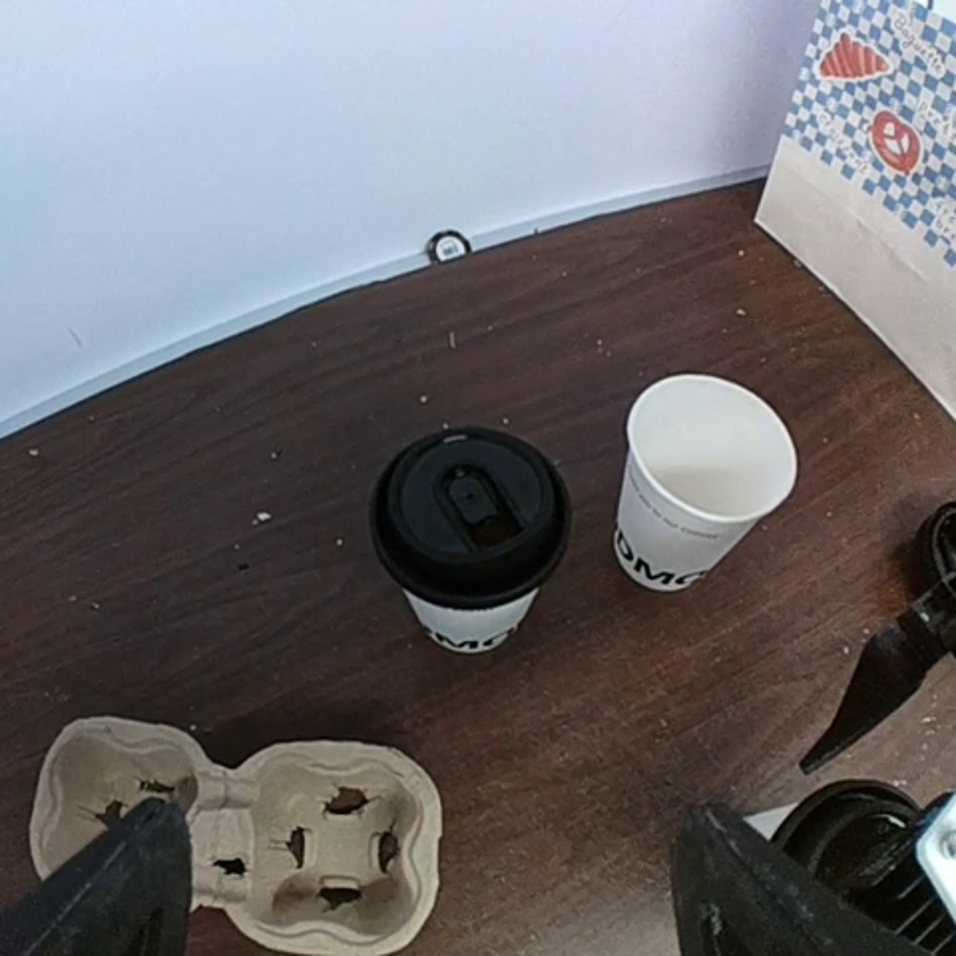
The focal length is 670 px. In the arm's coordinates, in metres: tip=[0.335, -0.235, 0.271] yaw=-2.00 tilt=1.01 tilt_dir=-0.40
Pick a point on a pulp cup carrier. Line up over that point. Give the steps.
Pulp cup carrier: pixel (249, 837)
Going straight down, the gripper lands at: (455, 878)
Error right in the image ≈ -0.098 m
Error up in the image ≈ 0.015 m
Image right, in the arm's axes = (cos(yaw), sin(yaw)) = (cos(-2.00), sin(-2.00)) = (-0.416, -0.909)
Image up, in the arm's axes = (-sin(yaw), cos(yaw)) = (0.909, -0.416)
Move = error right × image right + error up × image up = -0.098 × (-0.416, -0.909) + 0.015 × (0.909, -0.416) = (0.054, 0.083) m
Target = tip + move = (0.335, -0.235) + (0.054, 0.083) = (0.389, -0.152) m
Distance to move = √(0.054² + 0.083²) = 0.099 m
Already lined up (within 0.02 m)? 0.099 ≥ 0.02, so no
